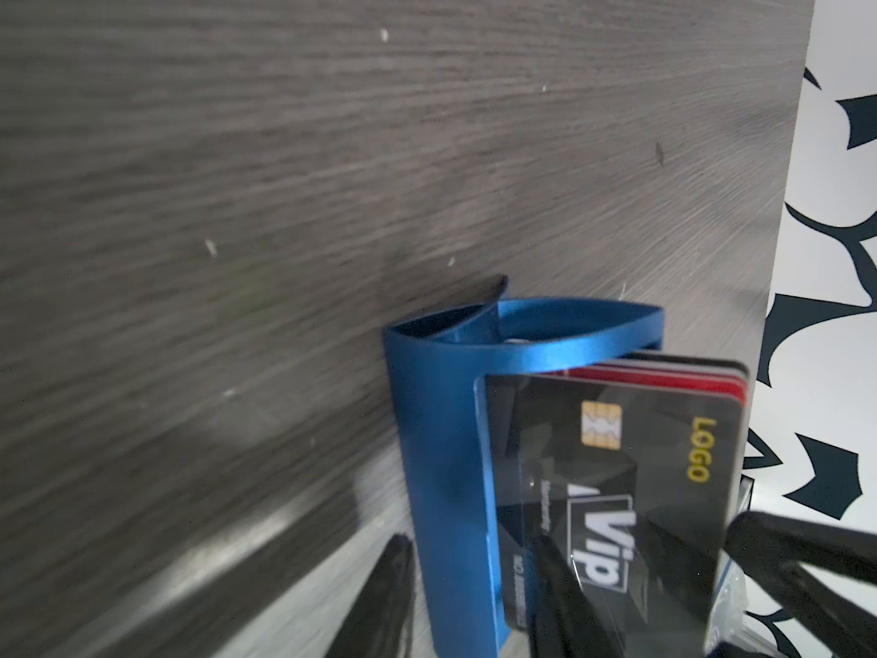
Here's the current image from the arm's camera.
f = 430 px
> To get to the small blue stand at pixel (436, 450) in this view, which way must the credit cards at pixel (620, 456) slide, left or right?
Left
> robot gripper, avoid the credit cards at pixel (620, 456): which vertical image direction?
Down
